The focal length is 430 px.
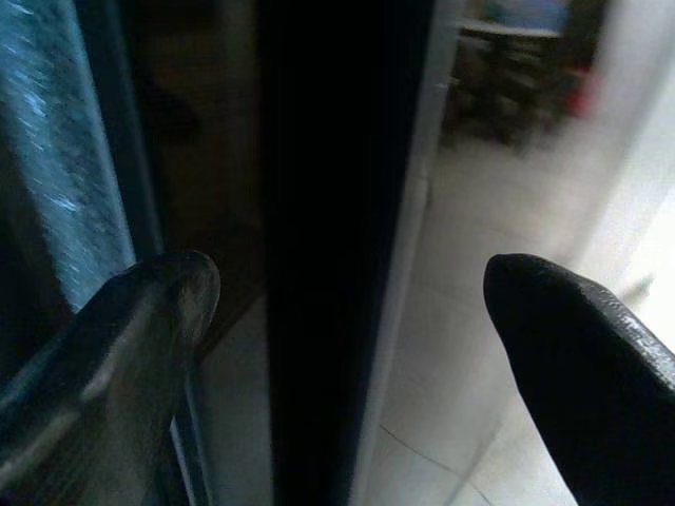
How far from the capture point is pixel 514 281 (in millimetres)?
89

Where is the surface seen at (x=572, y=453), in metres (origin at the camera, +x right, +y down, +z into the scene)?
(0.039, 0.034, 0.070)

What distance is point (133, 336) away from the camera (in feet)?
0.212

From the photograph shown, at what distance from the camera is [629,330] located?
63mm

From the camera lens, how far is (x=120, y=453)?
0.209ft

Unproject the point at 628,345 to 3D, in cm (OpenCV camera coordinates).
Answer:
(4.2, 1.4, 6.1)

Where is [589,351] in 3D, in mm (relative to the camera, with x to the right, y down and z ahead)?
(39, 16, 66)

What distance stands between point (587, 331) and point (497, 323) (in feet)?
0.095

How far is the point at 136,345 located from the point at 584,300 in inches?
2.87

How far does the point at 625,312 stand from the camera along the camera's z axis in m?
0.068

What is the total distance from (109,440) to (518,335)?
0.075 meters

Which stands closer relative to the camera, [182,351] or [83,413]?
[83,413]

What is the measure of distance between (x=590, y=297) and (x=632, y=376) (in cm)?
1.5

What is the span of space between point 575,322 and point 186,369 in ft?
0.222

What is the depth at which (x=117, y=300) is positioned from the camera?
0.065 metres

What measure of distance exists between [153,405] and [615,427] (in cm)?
7.2

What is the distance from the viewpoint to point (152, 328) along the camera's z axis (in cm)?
7.1

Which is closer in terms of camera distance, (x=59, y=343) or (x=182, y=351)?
(x=59, y=343)

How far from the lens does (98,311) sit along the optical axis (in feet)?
0.201

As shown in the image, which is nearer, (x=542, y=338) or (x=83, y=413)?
(x=83, y=413)

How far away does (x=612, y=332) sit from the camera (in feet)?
0.209
